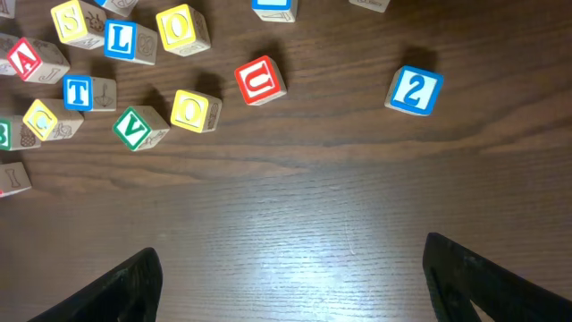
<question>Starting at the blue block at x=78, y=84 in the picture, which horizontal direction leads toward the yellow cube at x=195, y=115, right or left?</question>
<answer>Right</answer>
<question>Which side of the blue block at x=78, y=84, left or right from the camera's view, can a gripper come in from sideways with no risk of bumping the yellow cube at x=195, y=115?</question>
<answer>Left</answer>
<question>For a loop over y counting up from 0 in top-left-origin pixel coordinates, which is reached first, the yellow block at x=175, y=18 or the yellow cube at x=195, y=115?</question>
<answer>The yellow block</answer>
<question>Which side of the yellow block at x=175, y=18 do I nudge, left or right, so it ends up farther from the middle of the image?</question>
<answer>Right</answer>
